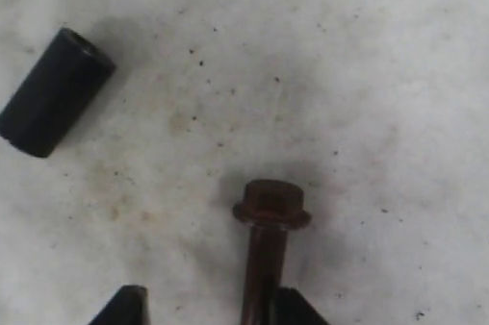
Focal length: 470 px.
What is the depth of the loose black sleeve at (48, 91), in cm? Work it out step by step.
Actual span ≈ 1.7 cm
Endpoints: (27, 76), (81, 115)
Span in the image = sqrt((81 - 27)^2 + (115 - 76)^2) = 67 px
Distance = focal length * actual span / span in the image = 470 * 1.7 / 67 = 11.9 cm
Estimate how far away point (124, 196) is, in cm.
14.7
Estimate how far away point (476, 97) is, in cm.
12.3
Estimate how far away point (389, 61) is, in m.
0.126
